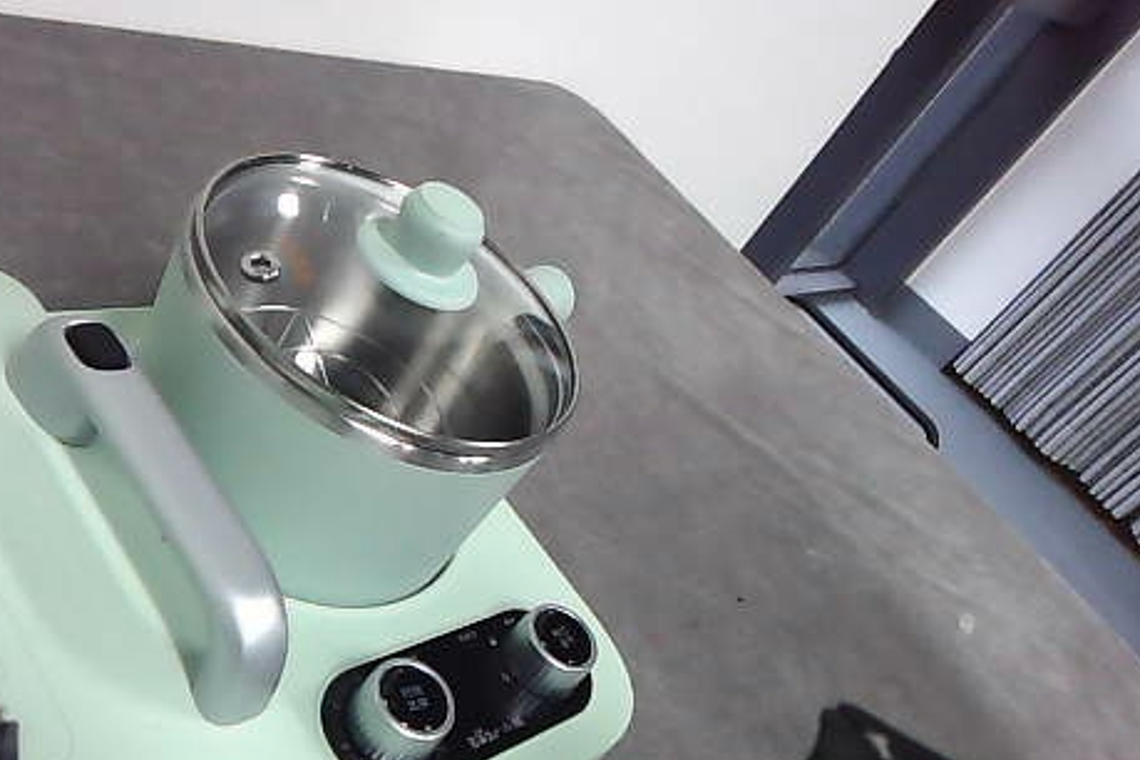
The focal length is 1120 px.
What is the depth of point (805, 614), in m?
0.675
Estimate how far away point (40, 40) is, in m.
0.697
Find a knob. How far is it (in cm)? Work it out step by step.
Pixel: (403, 709)
Endpoints: (361, 751), (439, 674)
Span in pixels = √((439 - 361)² + (751 - 674)²) = 110 px
Real span ≈ 3.9 cm
Depth = focal length × real span / span in pixels = 1120 × 3.9 / 110 = 39.7 cm
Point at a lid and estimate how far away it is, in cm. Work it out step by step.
Pixel: (358, 286)
Endpoints: (192, 218), (574, 388)
Span in pixels = √((574 - 192)² + (388 - 218)²) = 418 px
Real span ≈ 15.5 cm
Depth = focal length × real span / span in pixels = 1120 × 15.5 / 418 = 41.5 cm
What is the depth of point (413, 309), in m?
0.408
